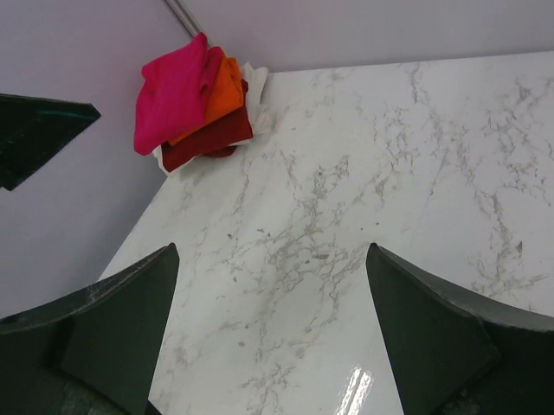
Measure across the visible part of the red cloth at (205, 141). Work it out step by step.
Actual size ≈ 19.7 cm
Edge pixels: (163, 165), (248, 118)
Size in the image = sqrt((248 - 163)^2 + (165 - 118)^2) = 97 px
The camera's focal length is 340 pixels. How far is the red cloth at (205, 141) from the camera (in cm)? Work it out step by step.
Depth = focal length * actual size / size in the image = 340 * 19.7 / 97 = 69.1 cm
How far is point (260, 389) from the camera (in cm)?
43.2
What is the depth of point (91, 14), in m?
0.66
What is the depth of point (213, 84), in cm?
64.4
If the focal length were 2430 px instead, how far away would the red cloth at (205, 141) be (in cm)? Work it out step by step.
Depth = focal length * actual size / size in the image = 2430 * 19.7 / 97 = 493.5 cm
